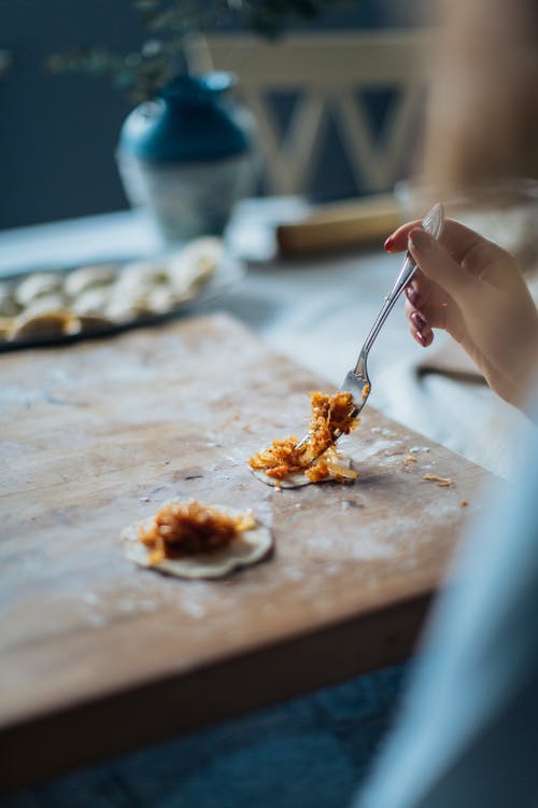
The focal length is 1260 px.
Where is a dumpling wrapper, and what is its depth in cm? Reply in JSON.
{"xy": [202, 561], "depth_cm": 75.6}
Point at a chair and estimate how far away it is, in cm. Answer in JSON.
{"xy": [330, 101], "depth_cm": 198.7}
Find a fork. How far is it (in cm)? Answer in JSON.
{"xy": [360, 368], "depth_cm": 90.6}
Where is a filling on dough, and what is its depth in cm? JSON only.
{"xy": [190, 530], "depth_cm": 76.9}
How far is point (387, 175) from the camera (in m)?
2.02
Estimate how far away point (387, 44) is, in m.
1.96
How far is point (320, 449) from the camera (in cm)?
86.7
